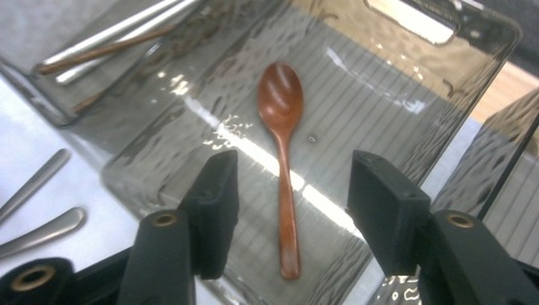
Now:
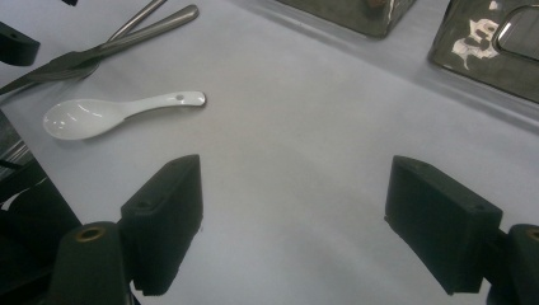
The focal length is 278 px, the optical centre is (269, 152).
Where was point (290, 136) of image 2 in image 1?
out of view
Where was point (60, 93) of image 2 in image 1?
out of view
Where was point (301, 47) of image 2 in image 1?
out of view
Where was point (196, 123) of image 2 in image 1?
out of view
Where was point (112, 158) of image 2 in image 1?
out of view
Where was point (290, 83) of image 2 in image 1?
out of view
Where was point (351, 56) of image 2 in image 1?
out of view
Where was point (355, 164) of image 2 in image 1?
out of view
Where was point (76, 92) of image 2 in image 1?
out of view
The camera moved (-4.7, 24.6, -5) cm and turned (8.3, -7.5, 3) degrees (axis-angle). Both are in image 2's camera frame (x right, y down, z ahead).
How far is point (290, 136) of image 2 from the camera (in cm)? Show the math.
In image 1: out of view, so can't triangulate
Depth by eye ≈ 20.9 cm
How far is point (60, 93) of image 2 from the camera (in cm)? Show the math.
In image 1: out of view, so can't triangulate
Depth by eye ≈ 27.5 cm
